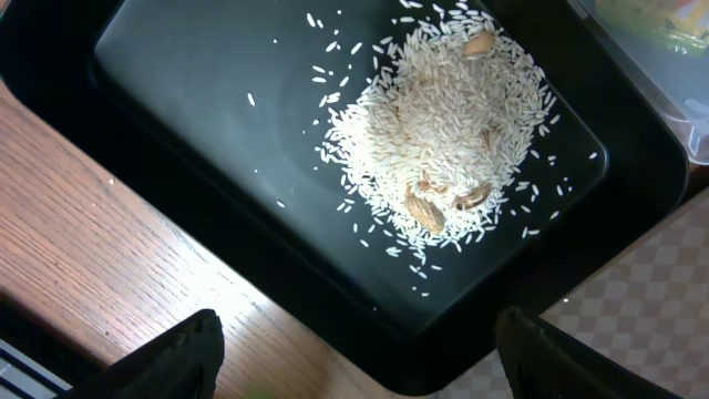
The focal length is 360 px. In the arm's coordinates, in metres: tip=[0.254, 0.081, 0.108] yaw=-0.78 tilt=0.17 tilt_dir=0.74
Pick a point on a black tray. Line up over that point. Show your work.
Black tray: at (146, 104)
Where the gripper would land: (354, 201)
Gap right in the image ~ -0.113 m
Gap up in the image ~ 0.053 m
Image right, in the arm's axes = (cos(yaw), sin(yaw)) = (cos(-0.78), sin(-0.78)) = (0.711, -0.703)
Image up, in the arm's axes = (-sin(yaw), cos(yaw)) = (0.703, 0.711)
Move = gap right * image right + gap up * image up = -0.113 * (0.711, -0.703) + 0.053 * (0.703, 0.711) = (-0.043, 0.117) m
Target = tip + move = (0.254, 0.081) + (-0.043, 0.117) = (0.211, 0.198) m
Length of the move = sqrt((-0.043)**2 + 0.117**2) = 0.125 m
Lined up before the move (within 0.02 m)? 0.125 >= 0.02, so no
